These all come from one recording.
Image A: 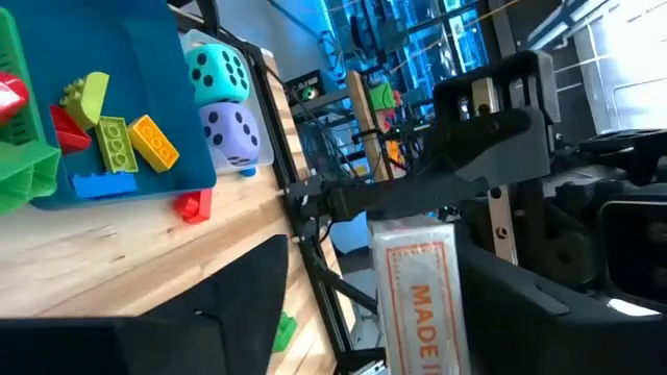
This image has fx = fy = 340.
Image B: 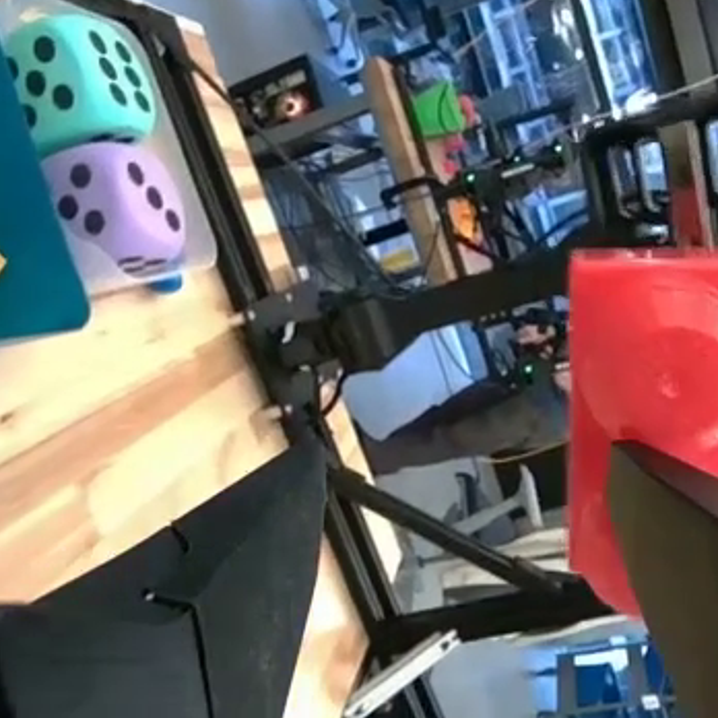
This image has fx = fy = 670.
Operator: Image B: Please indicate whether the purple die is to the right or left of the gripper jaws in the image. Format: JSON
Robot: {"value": "left"}
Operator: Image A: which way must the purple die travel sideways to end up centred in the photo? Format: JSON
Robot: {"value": "right"}
